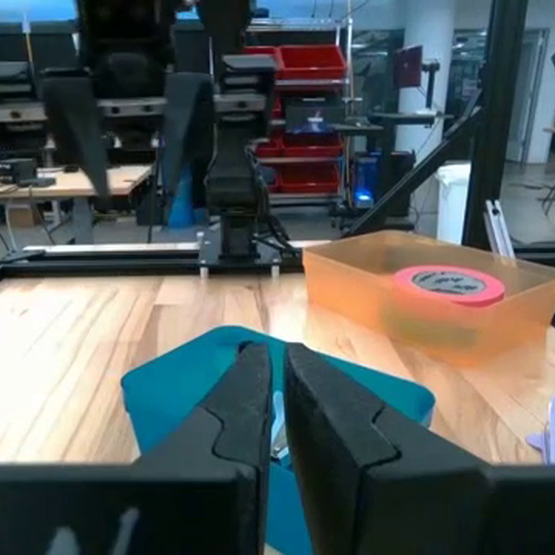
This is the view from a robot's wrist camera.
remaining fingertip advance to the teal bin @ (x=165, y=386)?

228 mm

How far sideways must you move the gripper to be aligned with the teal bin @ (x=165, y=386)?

62 mm left

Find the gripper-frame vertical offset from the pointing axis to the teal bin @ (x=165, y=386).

145 mm down

